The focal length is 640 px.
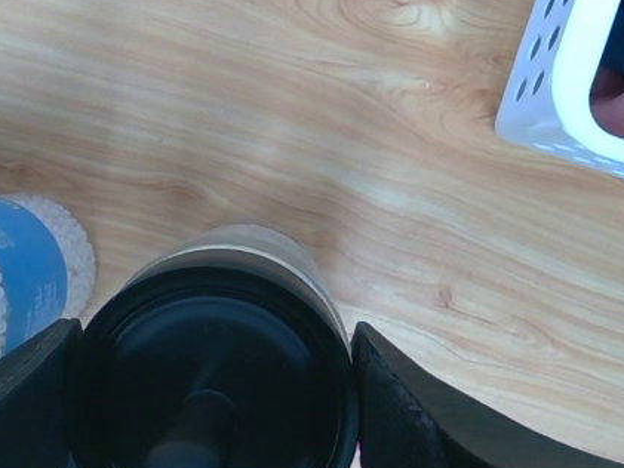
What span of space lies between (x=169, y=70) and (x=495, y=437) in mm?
201

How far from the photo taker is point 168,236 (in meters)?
0.250

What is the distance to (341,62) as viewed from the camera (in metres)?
0.249

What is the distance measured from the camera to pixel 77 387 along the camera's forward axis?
4.84 inches

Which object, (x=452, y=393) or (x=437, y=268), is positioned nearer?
(x=452, y=393)

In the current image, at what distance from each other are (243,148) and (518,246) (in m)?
0.114

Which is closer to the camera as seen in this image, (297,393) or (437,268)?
(297,393)

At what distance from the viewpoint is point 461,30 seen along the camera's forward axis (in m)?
0.251

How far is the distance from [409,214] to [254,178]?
63 mm

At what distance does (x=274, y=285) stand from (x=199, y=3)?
6.18 inches

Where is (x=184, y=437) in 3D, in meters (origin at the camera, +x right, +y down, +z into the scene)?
(-0.020, 0.032, 0.097)

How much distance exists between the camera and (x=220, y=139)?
24.8 centimetres

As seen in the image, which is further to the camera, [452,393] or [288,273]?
[288,273]

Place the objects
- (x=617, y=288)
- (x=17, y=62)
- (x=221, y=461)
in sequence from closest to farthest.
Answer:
(x=221, y=461), (x=17, y=62), (x=617, y=288)

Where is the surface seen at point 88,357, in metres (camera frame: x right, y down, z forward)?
(-0.045, 0.025, 0.122)

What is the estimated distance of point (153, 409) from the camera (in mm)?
123

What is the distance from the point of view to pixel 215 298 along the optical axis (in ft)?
0.406

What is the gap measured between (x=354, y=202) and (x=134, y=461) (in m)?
0.152

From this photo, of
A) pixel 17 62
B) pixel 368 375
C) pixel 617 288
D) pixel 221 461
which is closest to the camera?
pixel 221 461

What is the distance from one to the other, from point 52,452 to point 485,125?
0.200 metres

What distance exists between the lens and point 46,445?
11.2cm

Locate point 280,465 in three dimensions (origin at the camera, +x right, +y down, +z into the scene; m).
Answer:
(-0.006, 0.046, 0.126)

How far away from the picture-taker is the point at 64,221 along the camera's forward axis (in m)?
0.231
